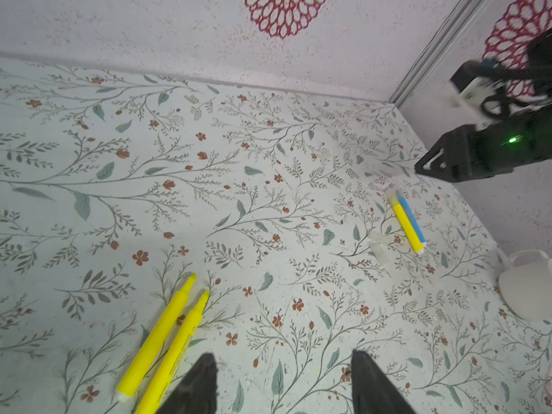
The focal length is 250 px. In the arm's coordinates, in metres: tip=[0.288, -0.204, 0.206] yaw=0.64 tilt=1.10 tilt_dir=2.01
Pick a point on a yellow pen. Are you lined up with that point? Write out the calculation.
Yellow pen: pixel (166, 378)
Where the gripper would land if lowered straight down: (220, 388)
Offset right in the image ≈ -0.050 m
Offset up in the image ≈ 0.007 m
Image right, in the arm's axes = (cos(yaw), sin(yaw)) = (cos(0.64), sin(0.64)) = (0.802, 0.597)
Image up, in the arm's axes = (-sin(yaw), cos(yaw)) = (-0.597, 0.802)
Move = offset right · image right + offset up · image up = -0.050 · (0.802, 0.597) + 0.007 · (-0.597, 0.802) = (-0.044, -0.024) m
New position = tip + move = (0.288, -0.204) + (-0.044, -0.024) = (0.244, -0.228) m
Length of the move = √((-0.044)² + (-0.024)²) = 0.050 m
Lined up (within 0.02 m)? 0.050 ≥ 0.02, so no
